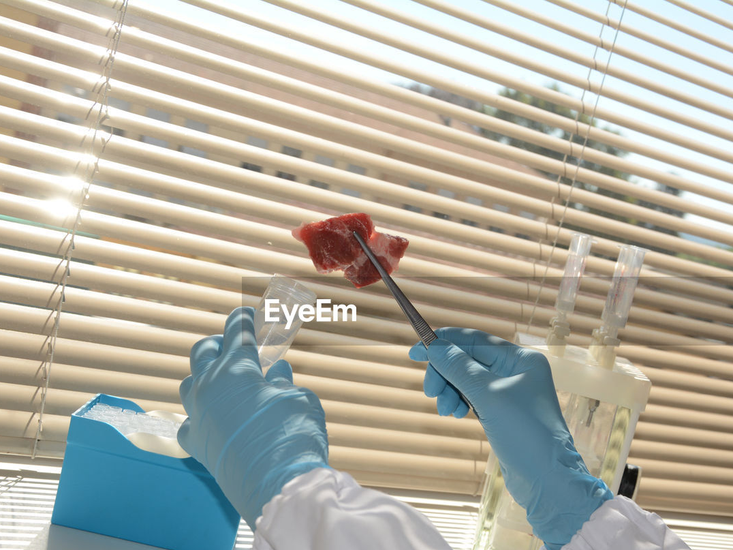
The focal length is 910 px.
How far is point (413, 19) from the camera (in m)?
0.923
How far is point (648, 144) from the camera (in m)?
1.046
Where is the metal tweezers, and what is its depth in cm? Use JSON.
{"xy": [400, 298], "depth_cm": 67.7}
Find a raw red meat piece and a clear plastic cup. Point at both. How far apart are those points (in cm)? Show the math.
Raw red meat piece: pixel (347, 249), depth ≈ 69.9 cm
Clear plastic cup: pixel (280, 317), depth ≈ 68.2 cm
Gap across the image ≈ 7.2 cm
Depth gap = 69.9 − 68.2 = 1.7 cm
Straight-line distance = √(gap across the image² + depth gap²) = √(7.2² + 1.7²) = 7.4 cm
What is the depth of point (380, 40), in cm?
91.3
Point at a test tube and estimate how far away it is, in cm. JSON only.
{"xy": [617, 304], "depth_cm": 84.5}
